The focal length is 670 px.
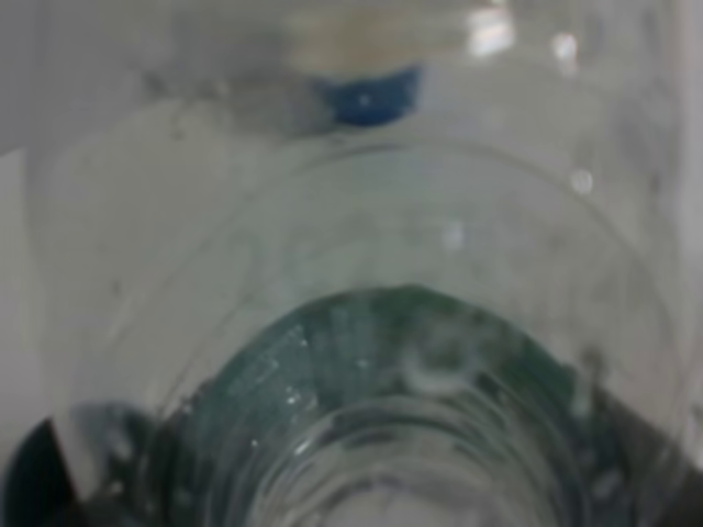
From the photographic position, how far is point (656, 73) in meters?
0.43

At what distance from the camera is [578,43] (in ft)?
1.46

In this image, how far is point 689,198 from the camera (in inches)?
15.20

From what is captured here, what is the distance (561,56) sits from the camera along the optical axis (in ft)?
1.44

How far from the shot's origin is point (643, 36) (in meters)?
0.44

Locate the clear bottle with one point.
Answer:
[385,363]

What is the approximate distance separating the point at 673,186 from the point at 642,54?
0.10 metres

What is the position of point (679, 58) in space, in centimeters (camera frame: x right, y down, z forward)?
(20.9, -12.8, 42.8)

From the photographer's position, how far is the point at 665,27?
0.44 m

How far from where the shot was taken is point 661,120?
41.1 cm

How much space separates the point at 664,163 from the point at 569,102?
0.07m

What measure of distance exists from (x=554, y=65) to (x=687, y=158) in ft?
0.34

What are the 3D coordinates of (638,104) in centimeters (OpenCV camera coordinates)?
(17.9, -9.6, 41.8)

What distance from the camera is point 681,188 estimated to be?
0.39m
